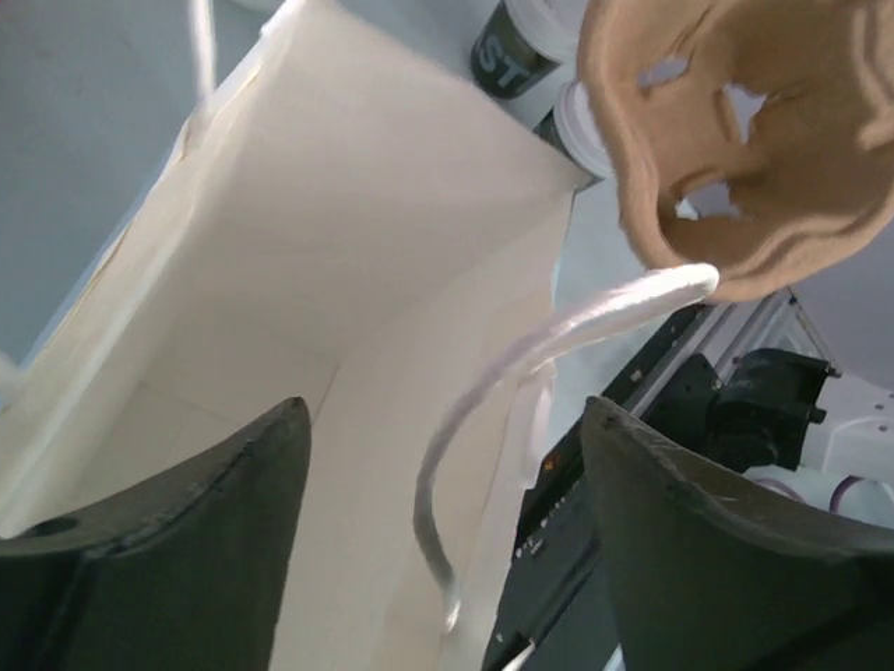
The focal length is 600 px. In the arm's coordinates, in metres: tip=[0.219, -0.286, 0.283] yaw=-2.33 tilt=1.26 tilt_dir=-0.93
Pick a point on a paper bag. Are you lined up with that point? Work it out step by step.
Paper bag: pixel (190, 336)
Where the gripper would land if it went straight down: (239, 491)
Error right in the picture ≈ -0.041 m
Error up in the picture ≈ 0.096 m
Picture right, in the arm's axes = (cos(yaw), sin(yaw)) = (cos(-2.33), sin(-2.33)) = (-0.688, -0.725)
Picture up, in the arm's axes = (-sin(yaw), cos(yaw)) = (0.725, -0.688)
Move = error right * picture right + error up * picture up = -0.041 * (-0.688, -0.725) + 0.096 * (0.725, -0.688) = (0.098, -0.036) m
Goal = tip + move = (0.219, -0.286) + (0.098, -0.036) = (0.317, -0.322) m
Length of the move = sqrt(0.098^2 + (-0.036)^2) = 0.104 m
Lined up (within 0.02 m)? 0.104 >= 0.02, so no
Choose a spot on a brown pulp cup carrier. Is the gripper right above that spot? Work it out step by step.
Brown pulp cup carrier: pixel (854, 63)
Where the gripper would land if it went straight down: (239, 491)
Error right in the picture ≈ 0.106 m
Error up in the picture ≈ 0.105 m
Picture right, in the arm's axes = (cos(yaw), sin(yaw)) = (cos(-2.33), sin(-2.33)) = (-0.688, -0.725)
Picture up, in the arm's axes = (-sin(yaw), cos(yaw)) = (0.725, -0.688)
Move = error right * picture right + error up * picture up = 0.106 * (-0.688, -0.725) + 0.105 * (0.725, -0.688) = (0.003, -0.149) m
Goal = tip + move = (0.219, -0.286) + (0.003, -0.149) = (0.222, -0.435) m
Length of the move = sqrt(0.003^2 + (-0.149)^2) = 0.149 m
Lined up (within 0.02 m)? 0.149 >= 0.02, so no
